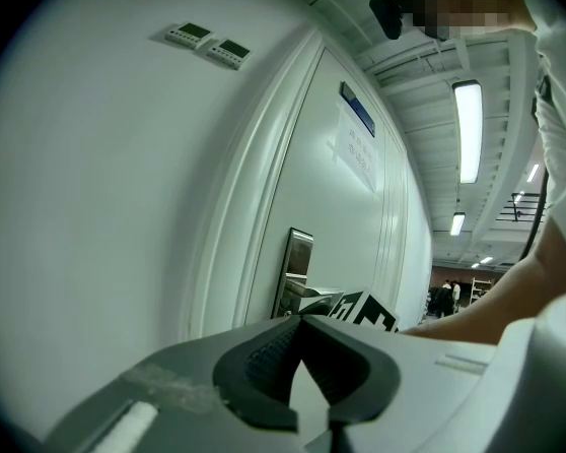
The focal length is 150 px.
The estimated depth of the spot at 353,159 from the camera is 502mm.
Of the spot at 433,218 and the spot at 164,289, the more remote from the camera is the spot at 433,218.
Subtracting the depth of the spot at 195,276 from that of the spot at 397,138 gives 630mm.
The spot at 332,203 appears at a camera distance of 426mm.
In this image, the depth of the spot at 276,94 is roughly 294mm.
